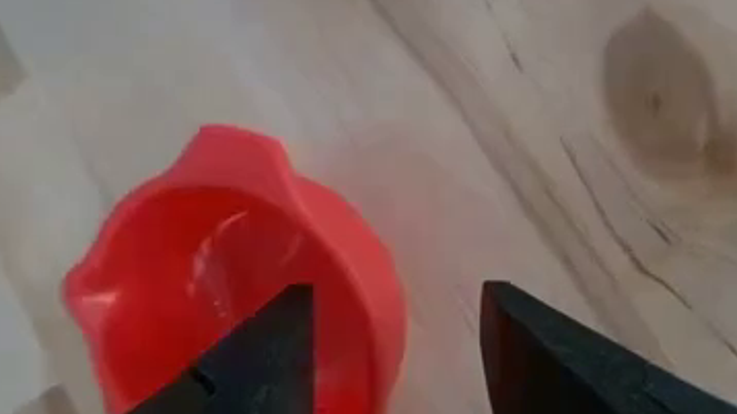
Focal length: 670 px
axial distance tip to the red cup near 231,227: 2 cm.
tool-frame planar end effector move to the red cup near 231,227: Left 3 cm / up 1 cm.
